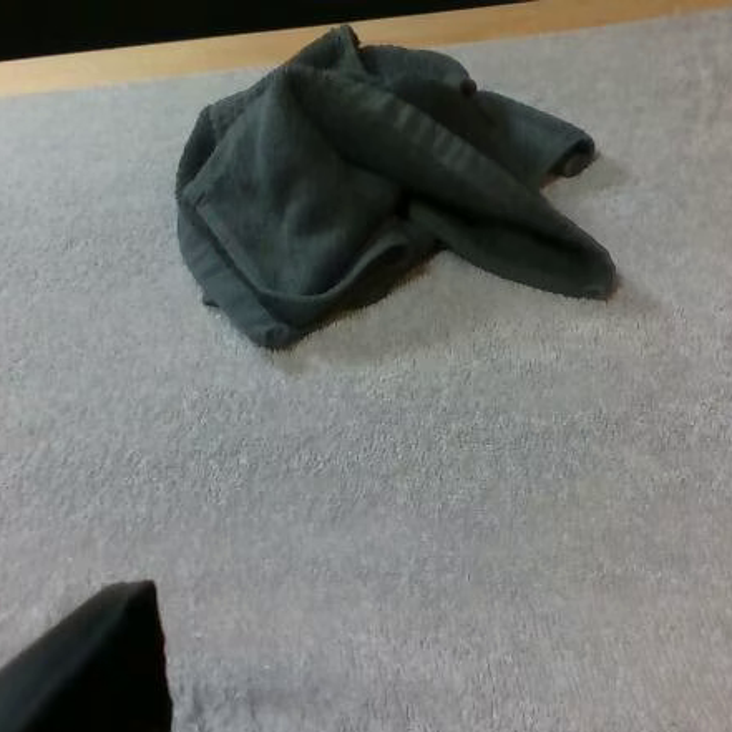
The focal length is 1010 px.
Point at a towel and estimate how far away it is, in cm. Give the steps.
Pixel: (361, 175)
Endpoints: (176, 208), (593, 143)
Span in pixels = sqrt((593 - 176)**2 + (208 - 143)**2) = 422 px
True span ~ 22.9 cm
Distance = focal length * true span / span in pixels = 1010 * 22.9 / 422 = 54.8 cm
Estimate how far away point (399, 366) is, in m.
0.47
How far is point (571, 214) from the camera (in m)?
0.53
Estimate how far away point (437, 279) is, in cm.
50.8
